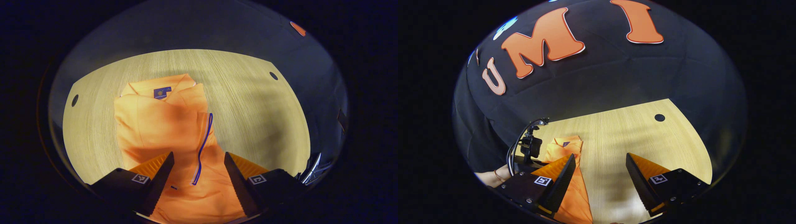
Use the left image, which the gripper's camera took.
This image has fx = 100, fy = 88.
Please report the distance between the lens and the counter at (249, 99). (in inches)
9.2 in.
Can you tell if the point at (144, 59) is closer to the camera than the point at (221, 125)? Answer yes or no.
No.
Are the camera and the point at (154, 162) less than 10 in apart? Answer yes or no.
Yes.
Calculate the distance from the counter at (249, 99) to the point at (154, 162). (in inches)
10.1 in.
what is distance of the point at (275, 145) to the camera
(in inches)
7.7 in.
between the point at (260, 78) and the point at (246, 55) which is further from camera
The point at (246, 55).
